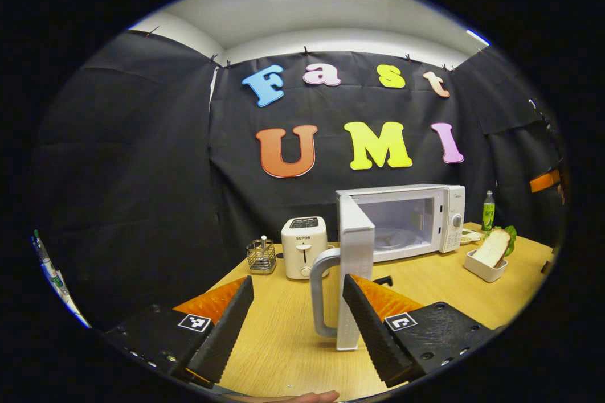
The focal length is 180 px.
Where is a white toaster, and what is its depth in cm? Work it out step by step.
Pixel: (305, 230)
Edge pixels: (283, 249), (327, 246)
Apparent size = √((327 − 283)² + (249 − 246)²) = 44 px
Real size ≈ 11.0 cm
Depth = focal length × real size ÷ apparent size = 180 × 11.0 ÷ 44 = 45.0 cm
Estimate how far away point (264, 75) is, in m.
0.818
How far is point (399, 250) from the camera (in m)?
0.448
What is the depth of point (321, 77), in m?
0.807
